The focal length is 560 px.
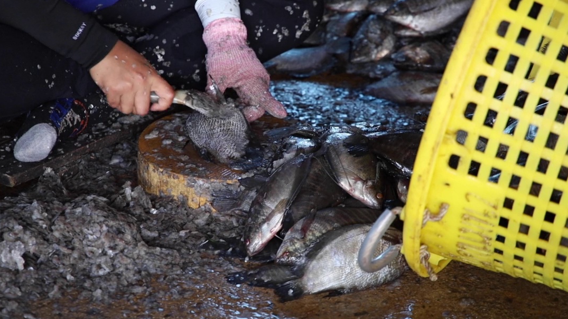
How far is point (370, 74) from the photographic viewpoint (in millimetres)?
4110

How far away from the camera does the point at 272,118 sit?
2695 millimetres

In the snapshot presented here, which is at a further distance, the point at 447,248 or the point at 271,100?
the point at 271,100

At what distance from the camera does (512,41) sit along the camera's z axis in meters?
1.25

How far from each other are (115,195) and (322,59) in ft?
7.42

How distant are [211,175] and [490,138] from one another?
118 centimetres

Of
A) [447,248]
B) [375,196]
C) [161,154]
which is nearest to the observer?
[447,248]

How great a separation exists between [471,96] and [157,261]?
1.19 m

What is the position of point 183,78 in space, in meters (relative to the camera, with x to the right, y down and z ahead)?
(-0.49, -0.40, 2.75)

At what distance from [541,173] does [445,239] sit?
0.96 feet

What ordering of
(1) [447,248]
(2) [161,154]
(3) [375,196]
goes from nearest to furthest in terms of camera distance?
(1) [447,248] < (3) [375,196] < (2) [161,154]

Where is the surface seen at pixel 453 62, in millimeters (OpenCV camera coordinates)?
(372, -214, 1239)

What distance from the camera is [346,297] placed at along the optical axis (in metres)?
1.82

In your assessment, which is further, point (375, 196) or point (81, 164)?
point (81, 164)

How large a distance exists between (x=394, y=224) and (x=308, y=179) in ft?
1.13

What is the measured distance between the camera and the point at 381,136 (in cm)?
215

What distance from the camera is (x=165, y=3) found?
8.72 ft

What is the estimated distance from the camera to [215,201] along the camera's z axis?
85.9 inches

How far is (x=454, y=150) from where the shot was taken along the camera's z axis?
1302 mm

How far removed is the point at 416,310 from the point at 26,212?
1395 mm

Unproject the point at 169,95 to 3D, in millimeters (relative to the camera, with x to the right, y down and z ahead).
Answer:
(-442, -249, 2160)

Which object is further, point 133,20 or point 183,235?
point 133,20

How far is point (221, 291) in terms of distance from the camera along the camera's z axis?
1.83 meters
